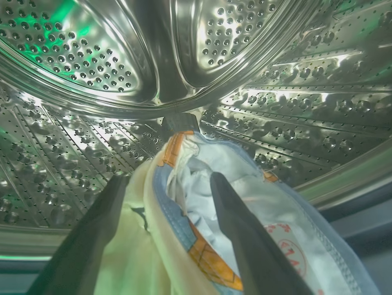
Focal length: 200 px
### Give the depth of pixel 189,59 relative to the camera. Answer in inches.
Approximately 12.3 in.

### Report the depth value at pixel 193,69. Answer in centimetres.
The depth is 32.9 cm.

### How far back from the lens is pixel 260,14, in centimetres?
28.8 cm or so.

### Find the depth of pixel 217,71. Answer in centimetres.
Roughly 34.3 cm.

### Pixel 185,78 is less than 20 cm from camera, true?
no

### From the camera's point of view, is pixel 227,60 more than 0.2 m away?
yes

